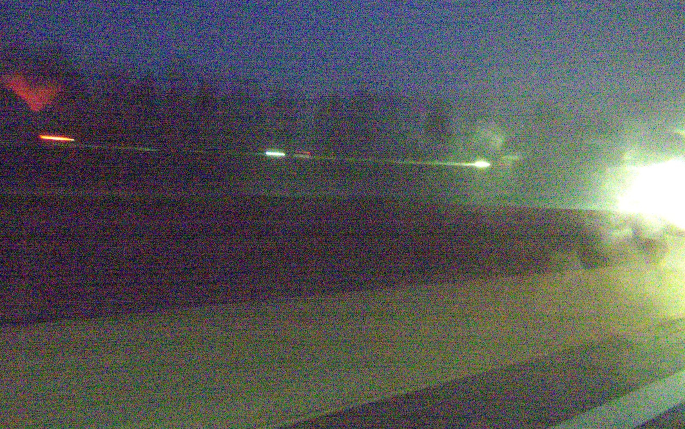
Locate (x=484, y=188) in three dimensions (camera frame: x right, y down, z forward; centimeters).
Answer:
(1881, -323, 5107)

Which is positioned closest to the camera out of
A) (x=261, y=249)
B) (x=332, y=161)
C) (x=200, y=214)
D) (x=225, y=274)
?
(x=225, y=274)

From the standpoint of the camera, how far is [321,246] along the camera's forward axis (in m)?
4.06

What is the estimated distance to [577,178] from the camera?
61.2 metres

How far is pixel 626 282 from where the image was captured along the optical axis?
5648 millimetres

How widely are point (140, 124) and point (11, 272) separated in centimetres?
3708

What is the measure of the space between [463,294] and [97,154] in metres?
42.1

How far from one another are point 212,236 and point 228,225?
21 cm

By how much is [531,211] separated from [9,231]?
7262 millimetres

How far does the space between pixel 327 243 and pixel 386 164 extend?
48.7 m

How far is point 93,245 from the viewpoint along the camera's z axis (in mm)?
3093

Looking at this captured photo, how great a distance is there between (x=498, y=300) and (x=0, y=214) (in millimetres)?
4625

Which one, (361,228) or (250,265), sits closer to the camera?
(250,265)

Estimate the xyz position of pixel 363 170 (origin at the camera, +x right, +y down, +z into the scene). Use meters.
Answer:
(2.72, -5.33, 49.42)

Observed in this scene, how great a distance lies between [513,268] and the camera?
14.9ft

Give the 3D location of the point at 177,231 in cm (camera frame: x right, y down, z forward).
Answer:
(-151, 15, 354)

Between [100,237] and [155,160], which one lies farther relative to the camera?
[155,160]

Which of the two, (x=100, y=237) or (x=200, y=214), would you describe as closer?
(x=100, y=237)

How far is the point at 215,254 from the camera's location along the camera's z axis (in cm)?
343

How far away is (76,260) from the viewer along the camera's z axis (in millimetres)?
2898

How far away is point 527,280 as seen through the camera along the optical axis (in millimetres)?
4447

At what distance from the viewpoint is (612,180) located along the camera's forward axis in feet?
203

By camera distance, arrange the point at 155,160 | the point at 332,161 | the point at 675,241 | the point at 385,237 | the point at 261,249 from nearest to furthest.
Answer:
the point at 261,249
the point at 385,237
the point at 675,241
the point at 155,160
the point at 332,161
